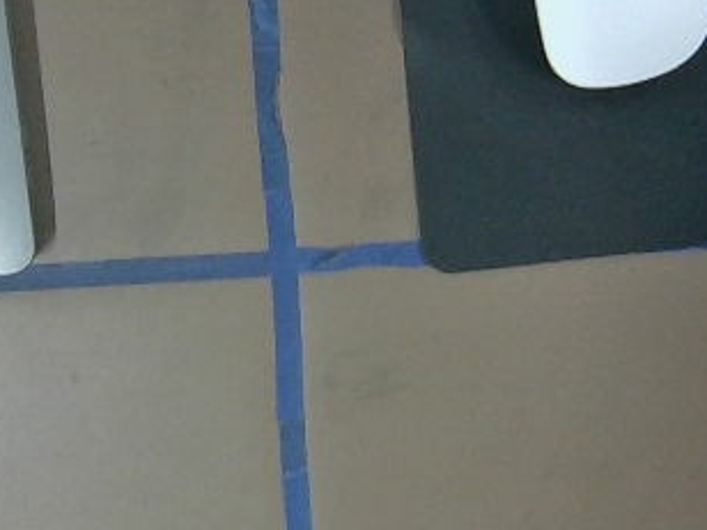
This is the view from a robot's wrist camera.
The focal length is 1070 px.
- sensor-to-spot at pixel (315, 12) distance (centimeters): 37
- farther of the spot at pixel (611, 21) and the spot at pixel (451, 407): spot at pixel (451, 407)
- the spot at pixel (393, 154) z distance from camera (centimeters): 38
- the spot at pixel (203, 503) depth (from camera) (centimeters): 41
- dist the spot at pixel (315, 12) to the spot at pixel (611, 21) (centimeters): 10
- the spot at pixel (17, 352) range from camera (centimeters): 39
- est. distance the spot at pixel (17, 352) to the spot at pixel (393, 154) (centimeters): 16
